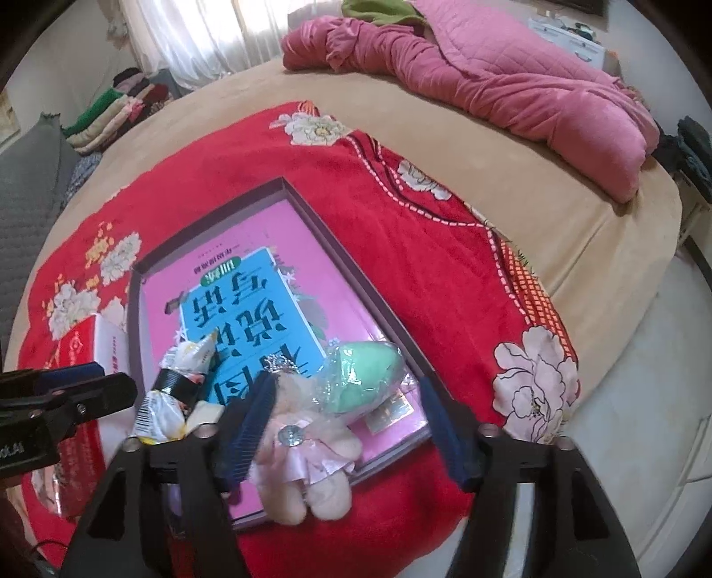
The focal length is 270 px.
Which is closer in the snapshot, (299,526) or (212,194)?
(299,526)

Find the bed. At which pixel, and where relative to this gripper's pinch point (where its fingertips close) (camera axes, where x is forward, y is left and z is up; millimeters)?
[579, 249], offset (97, -256, 98)

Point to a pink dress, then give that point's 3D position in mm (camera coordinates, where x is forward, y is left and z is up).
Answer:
(307, 444), at (136, 24, -77)

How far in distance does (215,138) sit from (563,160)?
0.670 meters

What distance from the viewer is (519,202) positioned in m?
0.271

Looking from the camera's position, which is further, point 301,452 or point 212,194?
point 212,194

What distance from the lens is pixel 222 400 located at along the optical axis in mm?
198

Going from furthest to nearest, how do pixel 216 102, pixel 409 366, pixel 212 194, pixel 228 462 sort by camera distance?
pixel 216 102 → pixel 212 194 → pixel 409 366 → pixel 228 462

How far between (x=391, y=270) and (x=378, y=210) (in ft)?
0.274

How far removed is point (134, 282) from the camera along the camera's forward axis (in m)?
0.255

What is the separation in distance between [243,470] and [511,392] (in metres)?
0.179

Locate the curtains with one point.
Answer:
(200, 35)

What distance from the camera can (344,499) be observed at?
117mm

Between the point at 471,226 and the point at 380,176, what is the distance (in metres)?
0.124

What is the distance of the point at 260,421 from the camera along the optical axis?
0.094 metres

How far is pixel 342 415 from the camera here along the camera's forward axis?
0.489 feet

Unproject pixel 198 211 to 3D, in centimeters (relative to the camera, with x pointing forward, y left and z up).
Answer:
(33.9, 22.1, 13.5)

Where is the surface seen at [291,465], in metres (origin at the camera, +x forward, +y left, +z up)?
(0.124, 0.031, -0.084)

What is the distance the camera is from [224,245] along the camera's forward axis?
0.939ft

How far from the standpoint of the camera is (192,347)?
0.191 meters
